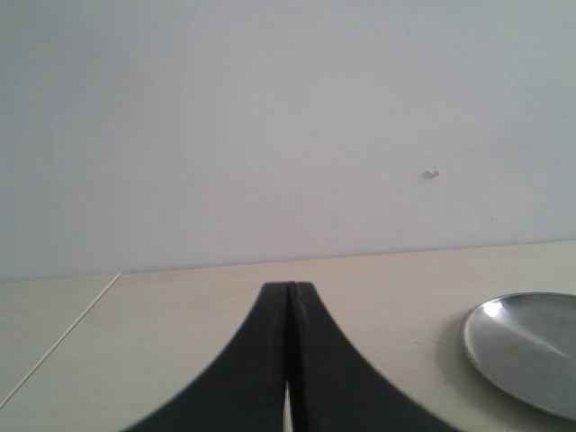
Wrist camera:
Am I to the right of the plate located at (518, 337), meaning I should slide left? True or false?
False.
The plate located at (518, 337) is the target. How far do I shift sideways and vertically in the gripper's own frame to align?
Right 237 millimetres, then down 226 millimetres.
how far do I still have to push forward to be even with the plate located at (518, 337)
Roughly 280 millimetres.
